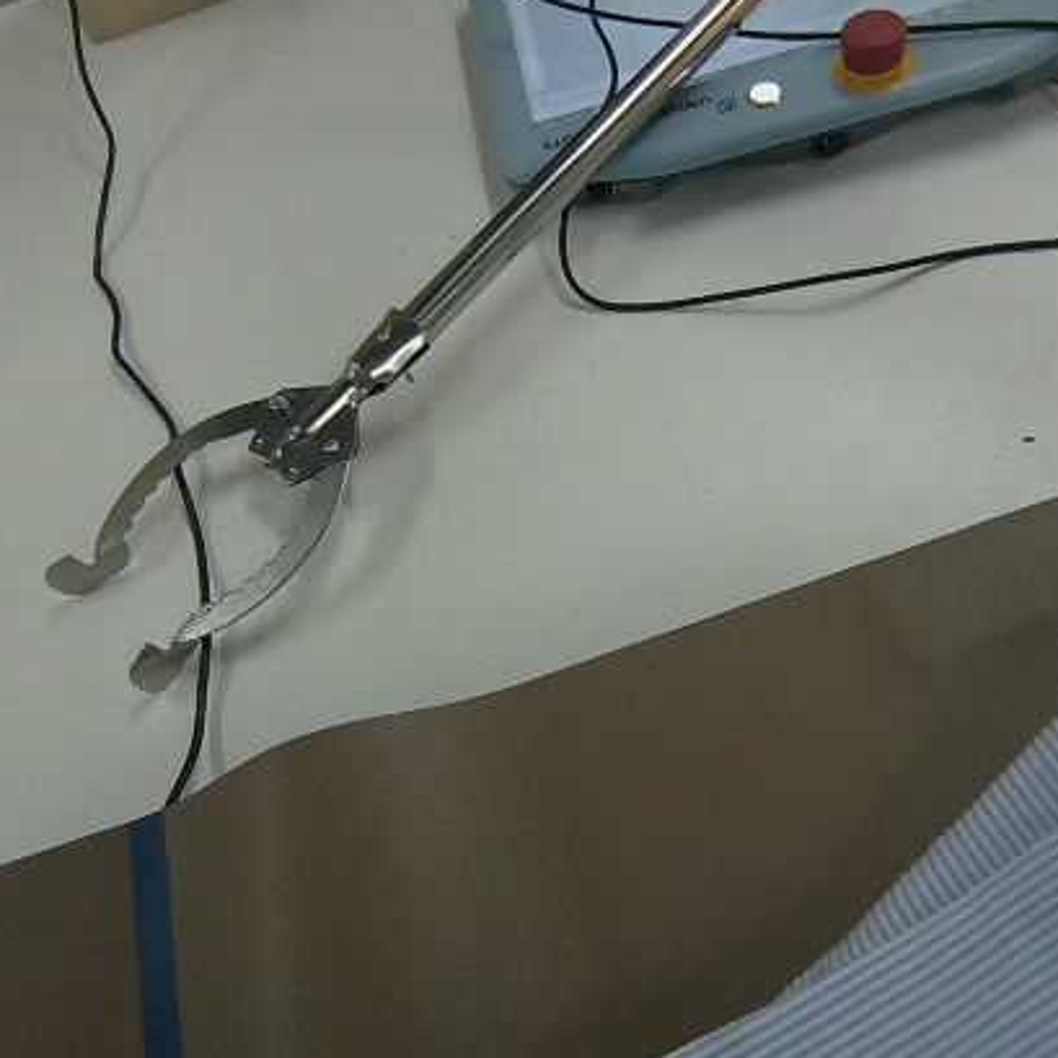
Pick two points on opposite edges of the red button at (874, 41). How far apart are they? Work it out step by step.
True size ≈ 2.7 cm
Edge pixels: (874, 11), (874, 76)
Size in pixels = 76 − 11 = 65 px
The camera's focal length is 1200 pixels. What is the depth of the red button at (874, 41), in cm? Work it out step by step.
Distance = focal length × true size ÷ size in pixels = 1200 × 2.7 ÷ 65 = 49.8 cm
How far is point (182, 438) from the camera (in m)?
0.510
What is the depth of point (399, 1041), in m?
0.274
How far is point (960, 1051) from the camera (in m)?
0.222
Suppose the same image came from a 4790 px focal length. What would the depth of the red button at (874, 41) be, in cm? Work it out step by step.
Distance = focal length × true size ÷ size in pixels = 4790 × 2.7 ÷ 65 = 199.0 cm
